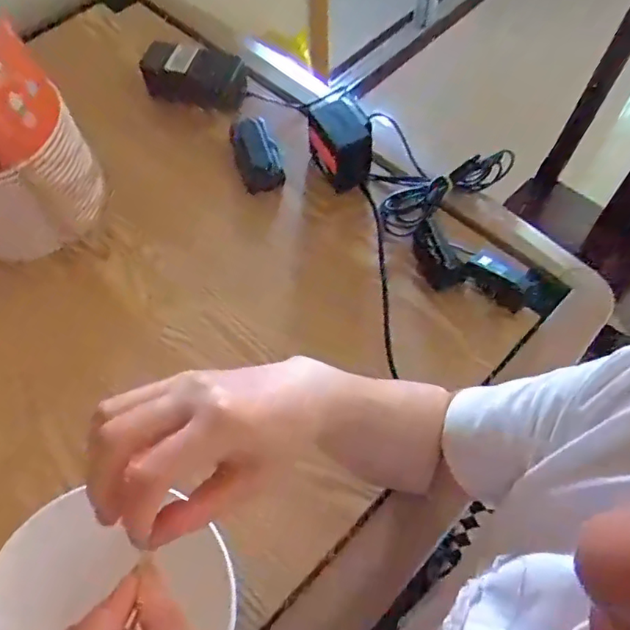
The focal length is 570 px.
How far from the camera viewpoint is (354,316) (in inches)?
24.28

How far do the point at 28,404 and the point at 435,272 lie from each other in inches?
17.01

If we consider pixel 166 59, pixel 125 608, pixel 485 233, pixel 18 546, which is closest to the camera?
pixel 125 608

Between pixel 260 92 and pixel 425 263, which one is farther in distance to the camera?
pixel 260 92

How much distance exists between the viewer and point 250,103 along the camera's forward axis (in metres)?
0.716

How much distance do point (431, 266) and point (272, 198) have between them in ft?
0.688

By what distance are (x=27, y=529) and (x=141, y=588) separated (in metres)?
0.168

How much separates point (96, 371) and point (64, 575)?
23.3 cm

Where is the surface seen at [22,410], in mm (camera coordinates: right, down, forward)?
(-286, 94, 560)

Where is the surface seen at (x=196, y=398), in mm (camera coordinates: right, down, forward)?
(-55, 39, 266)

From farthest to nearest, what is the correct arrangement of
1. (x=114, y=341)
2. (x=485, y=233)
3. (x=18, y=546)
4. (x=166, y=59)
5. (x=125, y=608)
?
(x=166, y=59) → (x=485, y=233) → (x=114, y=341) → (x=18, y=546) → (x=125, y=608)

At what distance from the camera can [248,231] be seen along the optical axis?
2.181 ft

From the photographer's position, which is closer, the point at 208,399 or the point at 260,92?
the point at 208,399

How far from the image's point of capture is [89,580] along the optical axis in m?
0.380

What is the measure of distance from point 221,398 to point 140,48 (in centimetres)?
64.9

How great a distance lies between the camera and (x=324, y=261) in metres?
0.641

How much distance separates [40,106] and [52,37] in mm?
276

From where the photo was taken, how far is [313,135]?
0.657 metres

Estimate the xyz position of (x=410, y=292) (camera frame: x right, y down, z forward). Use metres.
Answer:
(0.102, -0.024, 0.612)

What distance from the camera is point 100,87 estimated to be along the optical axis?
76.0 cm

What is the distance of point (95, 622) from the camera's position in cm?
24.3

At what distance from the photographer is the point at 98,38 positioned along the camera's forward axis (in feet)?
2.523
